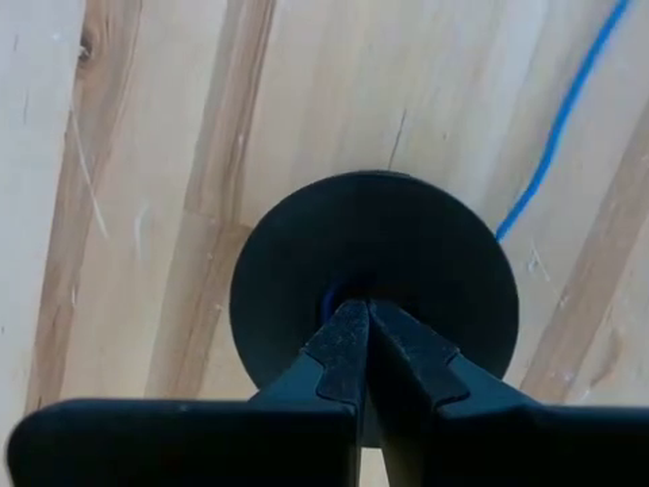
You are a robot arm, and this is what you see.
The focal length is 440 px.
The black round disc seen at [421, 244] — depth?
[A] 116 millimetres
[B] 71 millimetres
[A]
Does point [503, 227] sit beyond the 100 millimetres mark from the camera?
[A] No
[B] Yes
[B]
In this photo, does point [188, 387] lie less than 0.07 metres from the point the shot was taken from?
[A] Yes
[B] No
[B]
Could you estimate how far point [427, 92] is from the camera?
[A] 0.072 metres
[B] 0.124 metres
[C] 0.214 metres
[B]
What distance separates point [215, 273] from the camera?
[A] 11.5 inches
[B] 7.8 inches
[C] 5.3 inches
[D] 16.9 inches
[C]
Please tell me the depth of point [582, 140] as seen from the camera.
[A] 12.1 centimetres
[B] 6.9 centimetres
[A]
